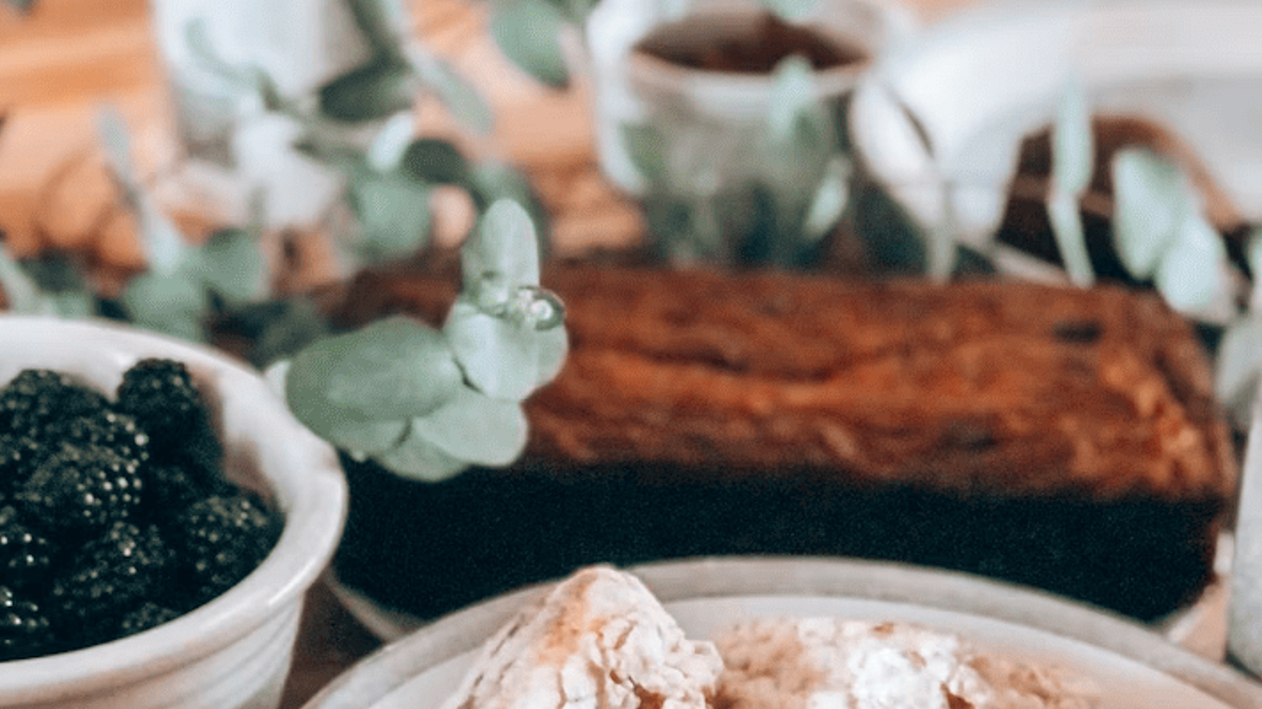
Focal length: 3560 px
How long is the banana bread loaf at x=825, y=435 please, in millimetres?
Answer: 192
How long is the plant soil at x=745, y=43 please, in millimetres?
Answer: 61
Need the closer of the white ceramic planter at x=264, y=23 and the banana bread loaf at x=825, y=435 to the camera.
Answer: banana bread loaf
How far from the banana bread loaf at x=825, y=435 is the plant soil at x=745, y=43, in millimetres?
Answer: 205
